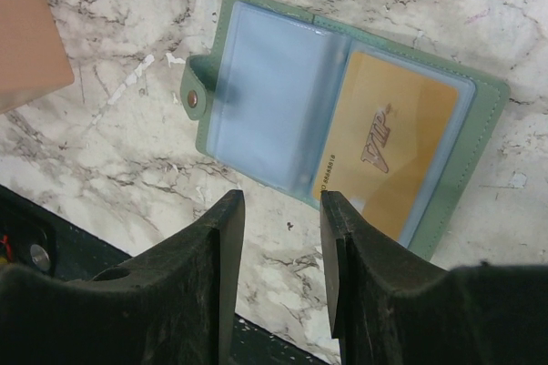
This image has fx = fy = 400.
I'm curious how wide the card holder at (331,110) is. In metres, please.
About 0.099 metres, judging by the image.

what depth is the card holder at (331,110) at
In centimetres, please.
Somewhere near 20.5 centimetres.

